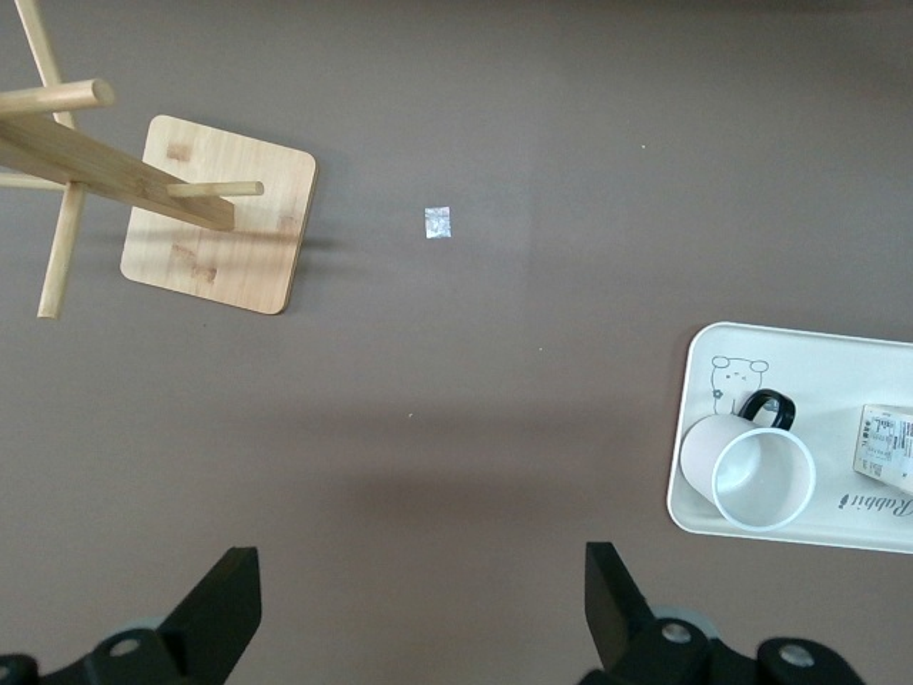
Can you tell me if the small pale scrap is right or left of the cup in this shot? left
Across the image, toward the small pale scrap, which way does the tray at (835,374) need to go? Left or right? left
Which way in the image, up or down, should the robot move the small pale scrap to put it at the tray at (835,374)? down
